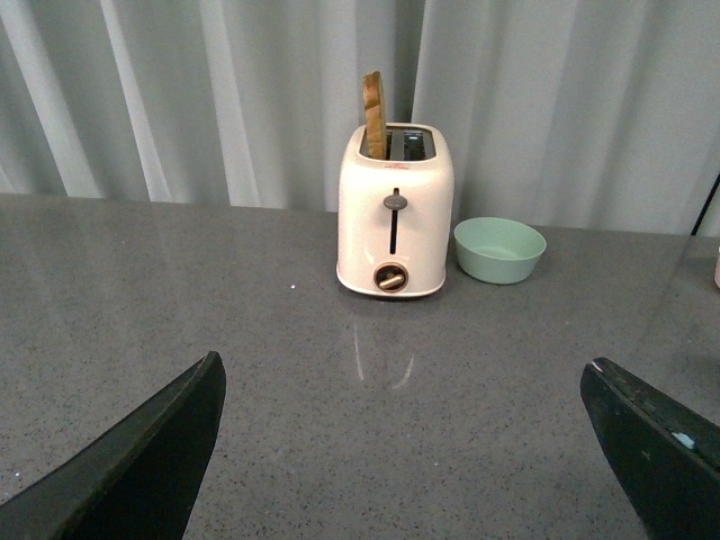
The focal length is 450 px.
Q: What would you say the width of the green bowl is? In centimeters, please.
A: I'd estimate 11.2 cm.
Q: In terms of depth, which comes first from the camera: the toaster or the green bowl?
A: Looks like the toaster.
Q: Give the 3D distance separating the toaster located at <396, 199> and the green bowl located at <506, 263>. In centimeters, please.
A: They're about 18.7 cm apart.
